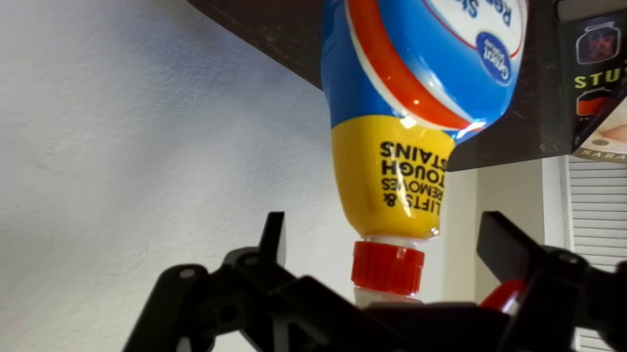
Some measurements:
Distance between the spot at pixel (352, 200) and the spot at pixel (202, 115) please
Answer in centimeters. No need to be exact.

49 centimeters

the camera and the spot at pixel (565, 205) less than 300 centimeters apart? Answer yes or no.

yes

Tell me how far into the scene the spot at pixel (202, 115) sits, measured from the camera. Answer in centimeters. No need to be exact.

59 centimeters

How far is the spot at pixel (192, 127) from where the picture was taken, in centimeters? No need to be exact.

58 centimeters

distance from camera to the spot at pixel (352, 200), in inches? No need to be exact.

6 inches

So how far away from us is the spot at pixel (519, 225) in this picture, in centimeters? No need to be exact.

119 centimeters

